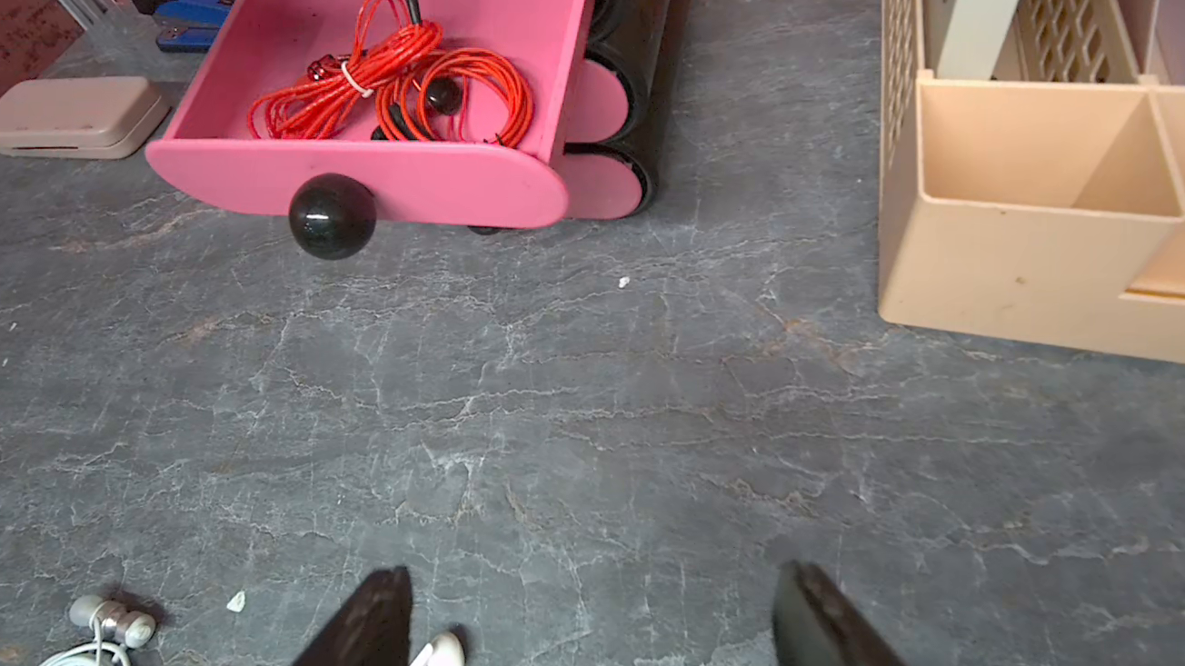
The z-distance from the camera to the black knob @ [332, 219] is 22.1 centimeters.
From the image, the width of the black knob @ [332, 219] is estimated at 3.0 centimeters.
